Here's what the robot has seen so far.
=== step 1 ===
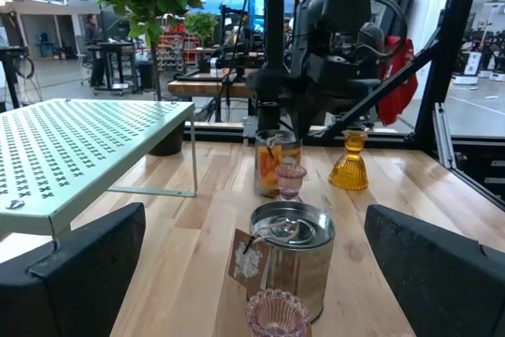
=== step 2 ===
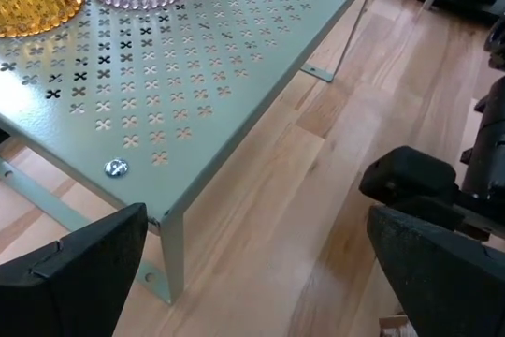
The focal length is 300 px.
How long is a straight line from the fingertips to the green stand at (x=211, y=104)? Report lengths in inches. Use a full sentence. The gap between the jaw tips and the green stand at (x=211, y=104) is about 2.4 in.
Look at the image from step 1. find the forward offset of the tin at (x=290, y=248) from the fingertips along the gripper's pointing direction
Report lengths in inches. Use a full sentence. Looking down the gripper's axis, the fingertips are behind the tin at (x=290, y=248) by 4.2 in.
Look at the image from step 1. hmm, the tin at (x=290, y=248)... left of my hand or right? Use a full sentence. The lateral correction needed for the tin at (x=290, y=248) is to the right.
